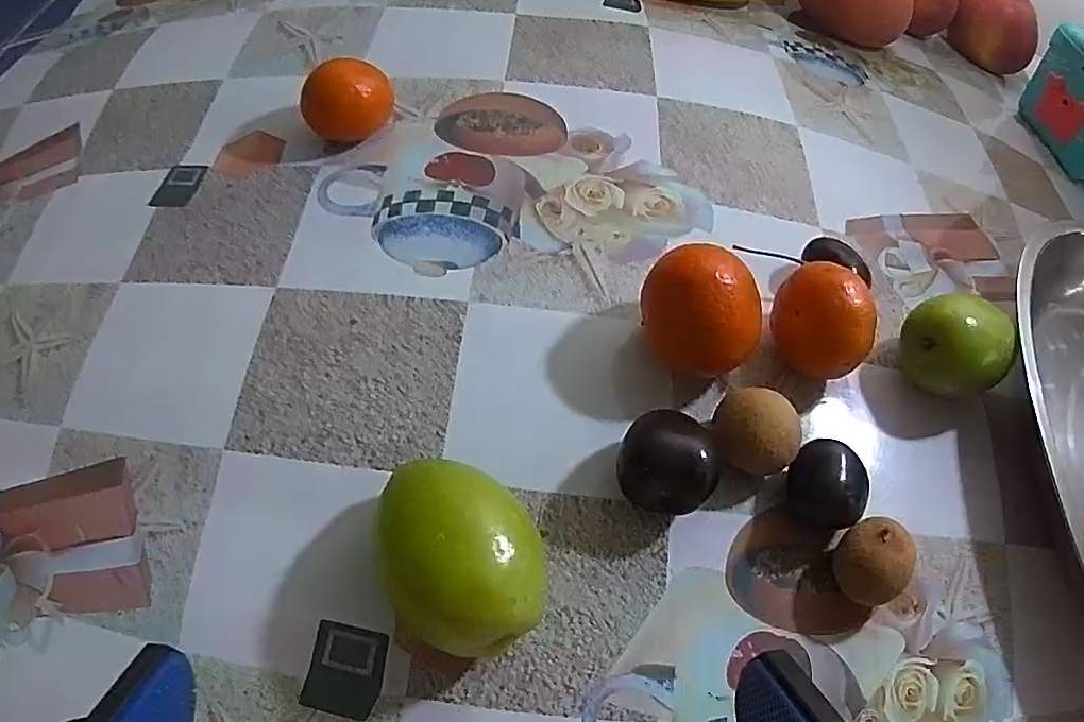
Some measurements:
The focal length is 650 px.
Does the green fruit @ column 462, row 576 have a width below 0.06 meters? Reply YES or NO.
YES.
If the robot picked up the orange @ column 699, row 307, would it need to carry it left or right to reach the green fruit @ column 462, row 576?
Left.
On the screen, to get to the orange @ column 699, row 307, which vertical direction does the green fruit @ column 462, row 576 need to take?
Up.
